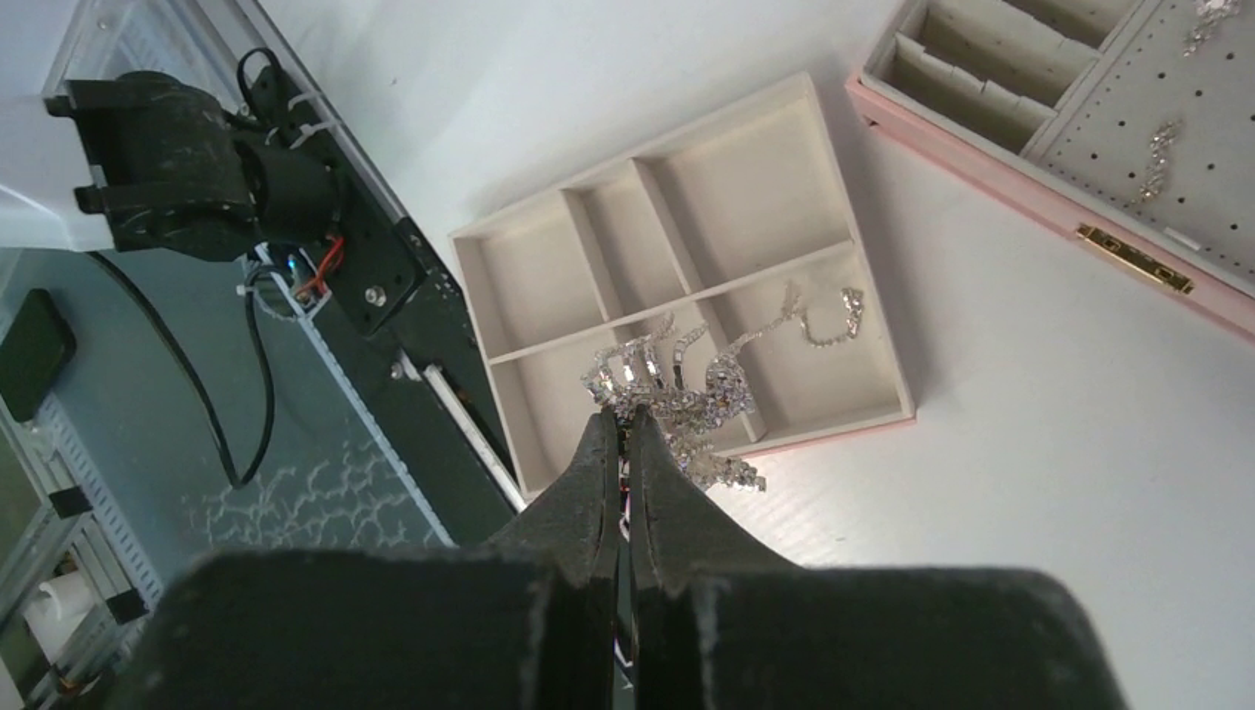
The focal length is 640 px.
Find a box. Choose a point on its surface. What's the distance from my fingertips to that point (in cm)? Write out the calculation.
Where the fingertips would meet: at (626, 427), depth ~ 14.9 cm
Box: at (703, 221), depth ~ 33.9 cm
Forward = object depth - fingertip depth = 33.9 - 14.9 = 19.0 cm
Right of the fingertips ~ 3.9 cm
Down from the fingertips ~ -8.8 cm
Total distance = sqrt(forward**2 + right**2 + down**2) = sqrt(19.0**2 + 3.9**2 + (-8.8)**2) = 21.3 cm
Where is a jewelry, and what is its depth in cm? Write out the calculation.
Location: (1165, 136)
Opposite edges: (1147, 201), (1170, 121)
Size in the image = sqrt((1170 - 1147)**2 + (201 - 121)**2) = 83 px
Physical size ~ 2.5 cm
Distance = focal length * physical size / size in the image = 640 * 2.5 / 83 = 19.3 cm
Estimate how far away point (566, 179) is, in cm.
37.4
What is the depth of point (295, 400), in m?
0.49
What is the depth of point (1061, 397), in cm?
28.5
